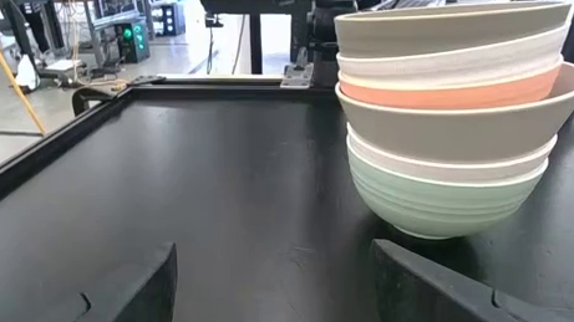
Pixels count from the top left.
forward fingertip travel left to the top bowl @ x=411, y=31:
6.4in
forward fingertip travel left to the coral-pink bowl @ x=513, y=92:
5.9in
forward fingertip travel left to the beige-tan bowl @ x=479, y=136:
5.7in
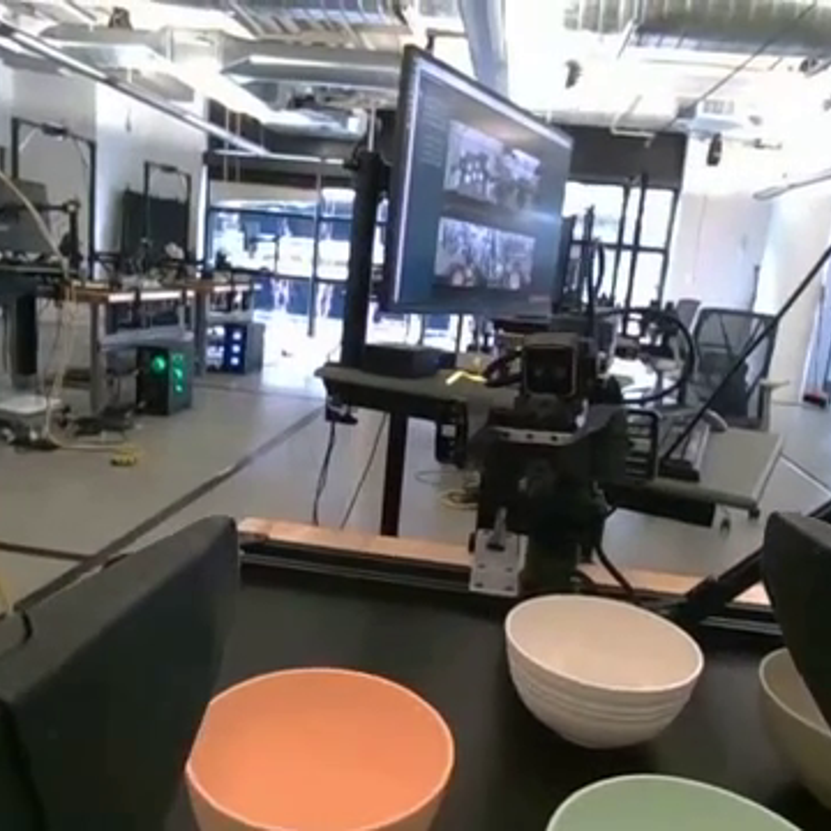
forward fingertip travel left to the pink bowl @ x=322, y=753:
10.8in
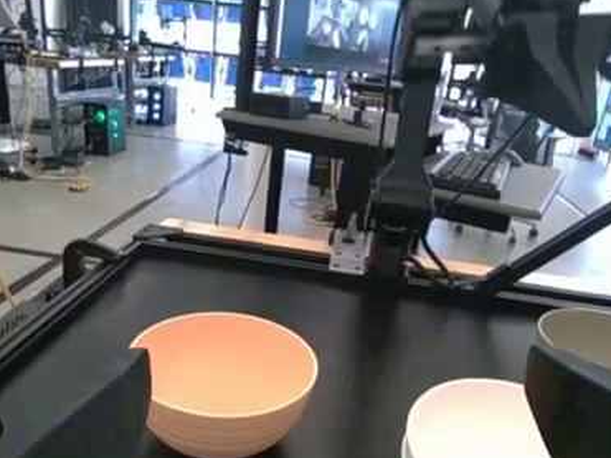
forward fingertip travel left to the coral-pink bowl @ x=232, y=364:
12.9in
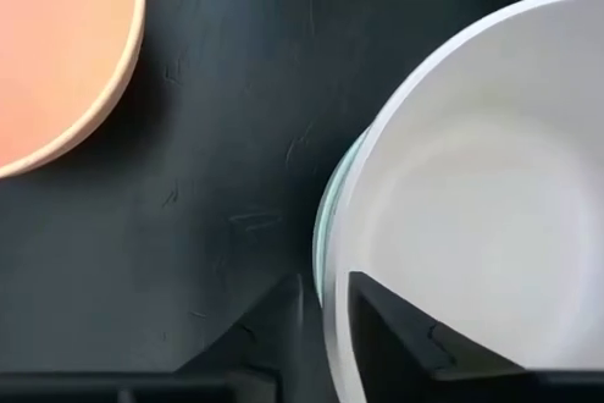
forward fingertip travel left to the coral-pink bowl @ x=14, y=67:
4.5in
